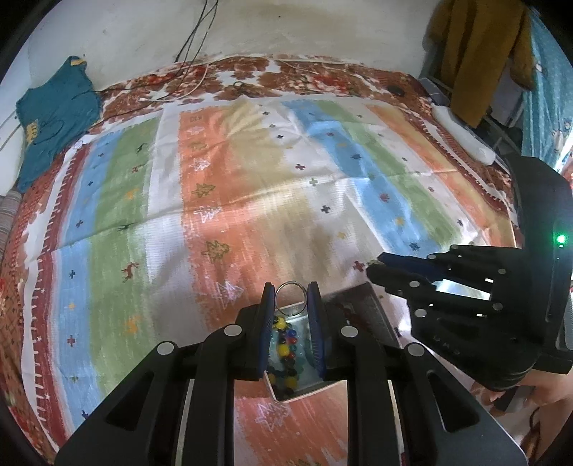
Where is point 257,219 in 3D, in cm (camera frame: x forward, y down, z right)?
(34.2, -2.6, -5.2)

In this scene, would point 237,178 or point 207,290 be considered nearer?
point 207,290

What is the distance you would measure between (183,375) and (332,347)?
55 millimetres

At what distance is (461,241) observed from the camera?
37.9 cm

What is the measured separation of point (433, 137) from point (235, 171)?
2.577 ft

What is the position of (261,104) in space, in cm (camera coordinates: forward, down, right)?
(56.2, -38.9, -8.4)

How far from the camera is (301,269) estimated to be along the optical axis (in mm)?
304

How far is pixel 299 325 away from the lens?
0.254m

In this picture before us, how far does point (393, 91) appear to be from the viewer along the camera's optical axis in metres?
0.817

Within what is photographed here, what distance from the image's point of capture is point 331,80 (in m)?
0.739

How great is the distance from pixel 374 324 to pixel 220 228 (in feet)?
0.815

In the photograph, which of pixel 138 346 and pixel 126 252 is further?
pixel 126 252

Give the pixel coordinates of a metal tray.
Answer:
[315,385]

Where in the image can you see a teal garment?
(54, 118)

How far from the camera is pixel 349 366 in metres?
0.064

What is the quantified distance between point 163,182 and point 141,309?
235mm

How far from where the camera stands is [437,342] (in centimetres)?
8.6

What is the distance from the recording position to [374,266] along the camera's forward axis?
0.559 feet

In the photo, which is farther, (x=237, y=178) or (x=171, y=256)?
(x=237, y=178)

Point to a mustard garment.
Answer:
[476, 54]

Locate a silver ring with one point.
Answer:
(291,292)
